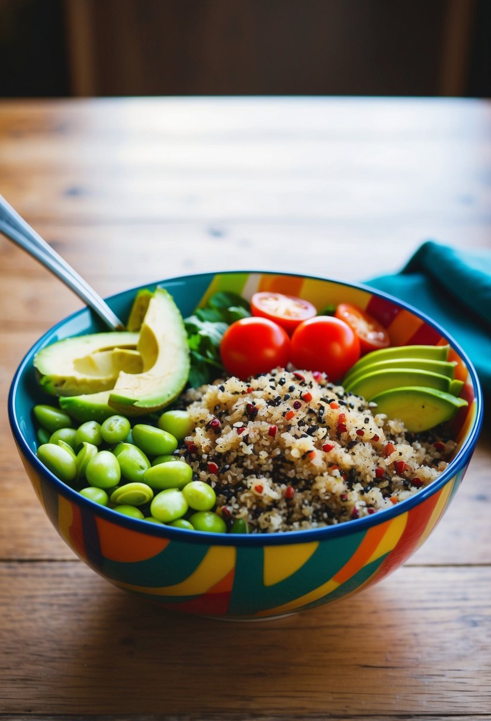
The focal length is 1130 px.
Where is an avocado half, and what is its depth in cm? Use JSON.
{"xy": [87, 363], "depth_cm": 49.0}
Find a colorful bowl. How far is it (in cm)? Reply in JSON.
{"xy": [246, 557], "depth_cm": 38.1}
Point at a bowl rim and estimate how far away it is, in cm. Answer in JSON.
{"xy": [249, 539], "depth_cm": 37.8}
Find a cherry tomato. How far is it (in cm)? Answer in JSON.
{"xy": [254, 347], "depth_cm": 49.8}
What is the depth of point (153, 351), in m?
0.499
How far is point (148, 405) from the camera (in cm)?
46.2
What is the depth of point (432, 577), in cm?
46.1
